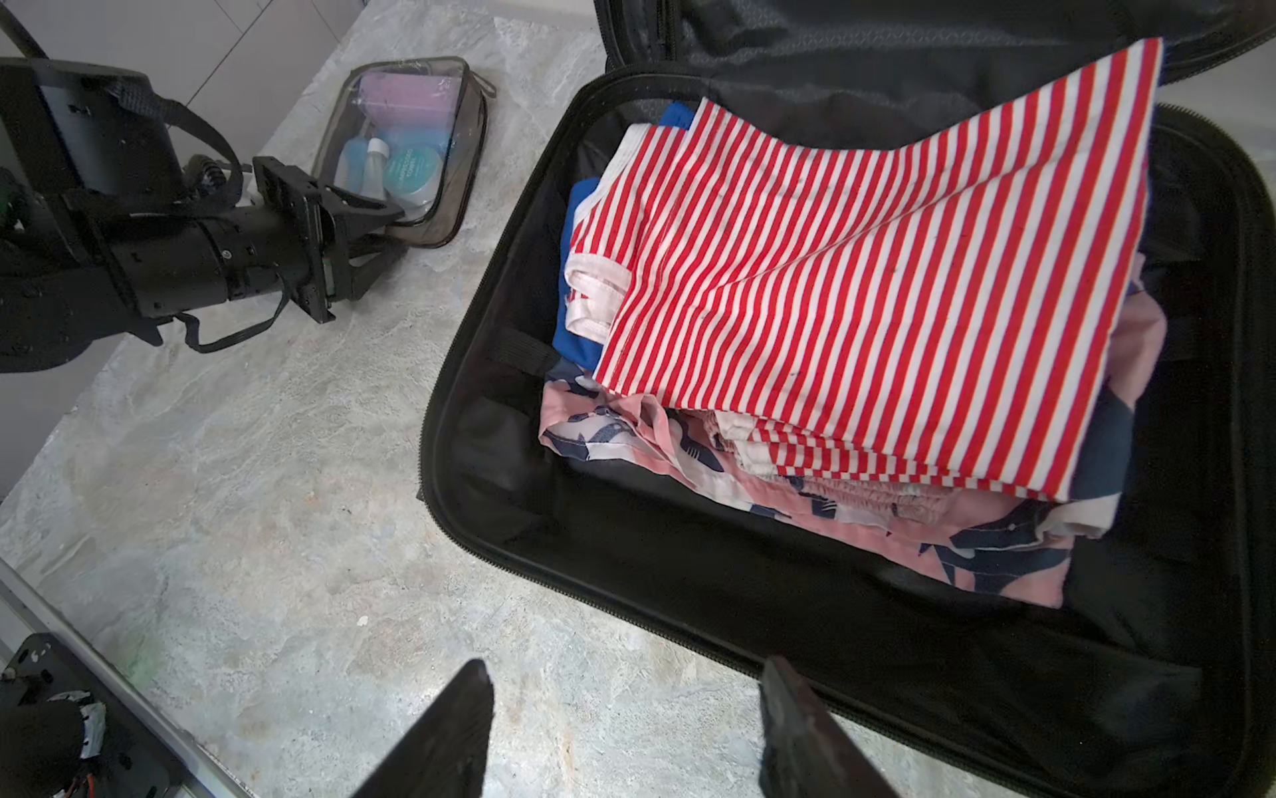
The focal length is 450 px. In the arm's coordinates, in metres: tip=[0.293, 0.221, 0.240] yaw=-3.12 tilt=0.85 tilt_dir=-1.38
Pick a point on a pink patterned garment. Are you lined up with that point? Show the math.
Pink patterned garment: pixel (862, 526)
Spot straight below the gripper: (659, 643)
Error right in the picture ≈ 0.116 m
Error up in the picture ≈ 0.055 m
Picture right, in the arm's axes = (cos(yaw), sin(yaw)) = (cos(-3.12), sin(-3.12)) = (-1.000, -0.022)
Picture up, in the arm's axes = (-sin(yaw), cos(yaw)) = (0.022, -1.000)
Move = error right · picture right + error up · picture up = 0.116 · (-1.000, -0.022) + 0.055 · (0.022, -1.000) = (-0.115, -0.058) m
Target = tip + move = (0.293, 0.221) + (-0.115, -0.058) = (0.178, 0.163) m
Length of the move = √((-0.115)² + (-0.058)²) = 0.129 m
Lined up (within 0.02 m)? 0.129 ≥ 0.02, so no
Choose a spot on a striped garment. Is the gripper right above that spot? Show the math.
Striped garment: pixel (862, 290)
Spot straight below the gripper: (659, 643)
Error right in the picture ≈ 0.118 m
Error up in the picture ≈ 0.164 m
Picture right, in the arm's axes = (cos(yaw), sin(yaw)) = (cos(-3.12), sin(-3.12)) = (-1.000, -0.022)
Picture up, in the arm's axes = (-sin(yaw), cos(yaw)) = (0.022, -1.000)
Move = error right · picture right + error up · picture up = 0.118 · (-1.000, -0.022) + 0.164 · (0.022, -1.000) = (-0.114, -0.167) m
Target = tip + move = (0.293, 0.221) + (-0.114, -0.167) = (0.179, 0.054) m
Length of the move = √((-0.114)² + (-0.167)²) = 0.202 m
Lined up (within 0.02 m)? 0.202 ≥ 0.02, so no
